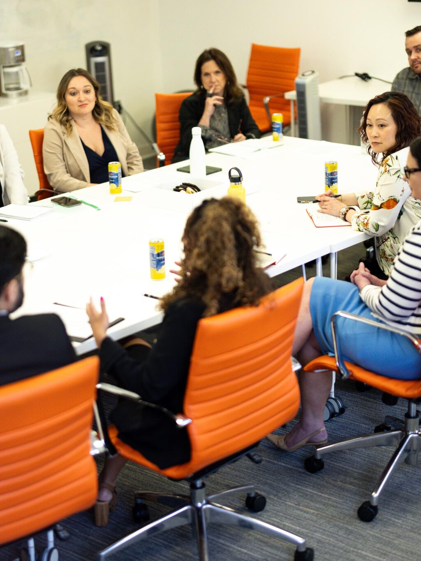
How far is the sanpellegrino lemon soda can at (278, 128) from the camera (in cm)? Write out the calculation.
Edge pixels: (277, 112), (277, 141)
True size ≈ 16.9 cm
Size in pixels = 141 − 112 = 29 px
Focal length ≈ 800 px
Distance = focal length × true size ÷ size in pixels = 800 × 16.9 ÷ 29 = 466.2 cm
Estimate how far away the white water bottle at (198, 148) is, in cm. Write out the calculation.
Edge pixels: (197, 126), (197, 176)
True size ≈ 25.3 cm
Size in pixels = 176 − 126 = 50 px
Distance = focal length × true size ÷ size in pixels = 800 × 25.3 ÷ 50 = 404.8 cm
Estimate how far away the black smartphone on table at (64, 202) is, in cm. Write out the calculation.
Edge pixels: (51, 199), (80, 204)
True size ≈ 14.3 cm
Size in pixels = √((80 − 51)² + (204 − 199)²) = 29 px
Distance = focal length × true size ÷ size in pixels = 800 × 14.3 ÷ 29 = 394.5 cm
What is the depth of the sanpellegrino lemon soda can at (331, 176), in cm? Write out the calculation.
Edge pixels: (331, 160), (331, 195)
True size ≈ 16.2 cm
Size in pixels = 195 − 160 = 35 px
Distance = focal length × true size ÷ size in pixels = 800 × 16.2 ÷ 35 = 370.3 cm
